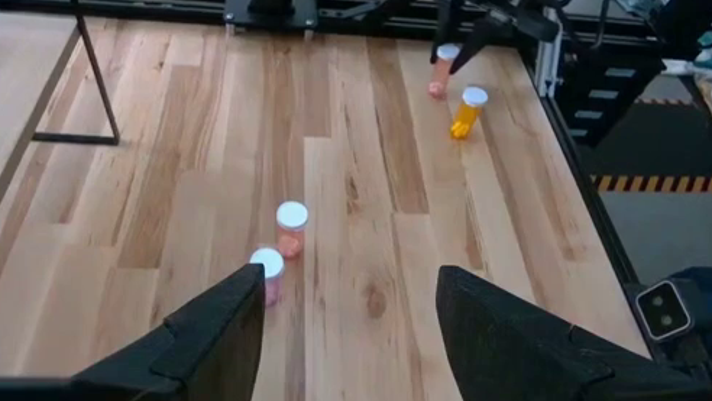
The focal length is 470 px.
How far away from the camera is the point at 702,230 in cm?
186.0

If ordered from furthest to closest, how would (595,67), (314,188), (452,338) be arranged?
1. (595,67)
2. (314,188)
3. (452,338)

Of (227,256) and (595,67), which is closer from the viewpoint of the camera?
(227,256)

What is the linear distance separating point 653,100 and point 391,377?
2.405m

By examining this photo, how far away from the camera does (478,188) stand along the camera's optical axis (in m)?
0.534

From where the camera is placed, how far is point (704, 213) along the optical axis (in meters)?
1.916

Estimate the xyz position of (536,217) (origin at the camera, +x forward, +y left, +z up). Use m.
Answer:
(0.523, -0.193, -0.019)

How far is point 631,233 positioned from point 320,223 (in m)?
1.684

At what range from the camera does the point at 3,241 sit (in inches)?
15.70

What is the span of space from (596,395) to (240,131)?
0.506m

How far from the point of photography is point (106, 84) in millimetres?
536

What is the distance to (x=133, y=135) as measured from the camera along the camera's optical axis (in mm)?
498

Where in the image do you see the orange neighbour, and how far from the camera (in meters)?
(468, 113), 0.544 meters

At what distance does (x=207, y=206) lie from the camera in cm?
46.0

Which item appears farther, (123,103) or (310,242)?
(123,103)

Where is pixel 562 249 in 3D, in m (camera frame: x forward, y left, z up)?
(0.502, -0.212, -0.051)

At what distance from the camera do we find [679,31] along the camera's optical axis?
2.400 feet

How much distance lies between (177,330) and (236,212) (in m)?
0.404
